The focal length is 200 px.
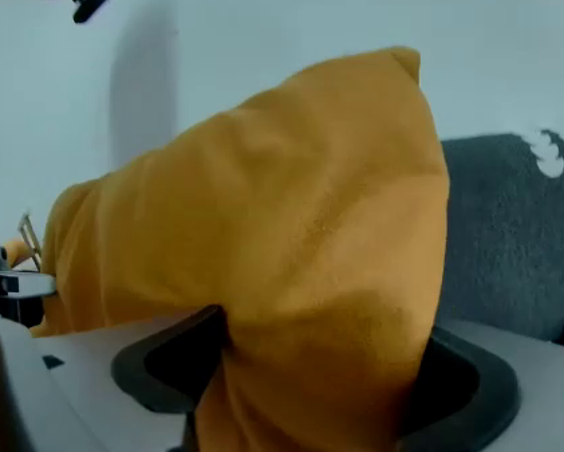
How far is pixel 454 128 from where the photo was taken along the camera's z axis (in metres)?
0.152

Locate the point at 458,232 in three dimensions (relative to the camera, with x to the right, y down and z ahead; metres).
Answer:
(0.159, 0.008, 0.141)

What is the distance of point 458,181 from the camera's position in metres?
0.139

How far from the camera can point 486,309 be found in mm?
130

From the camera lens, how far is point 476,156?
13.0 centimetres

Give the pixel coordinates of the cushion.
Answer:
[303, 211]

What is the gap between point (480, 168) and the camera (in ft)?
0.421

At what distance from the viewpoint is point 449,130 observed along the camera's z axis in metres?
0.155

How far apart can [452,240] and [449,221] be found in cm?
1.8

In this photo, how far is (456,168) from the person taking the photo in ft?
0.459

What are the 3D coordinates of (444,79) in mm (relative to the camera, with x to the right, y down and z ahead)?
(166, -154, 138)

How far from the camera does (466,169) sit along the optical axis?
0.443 feet
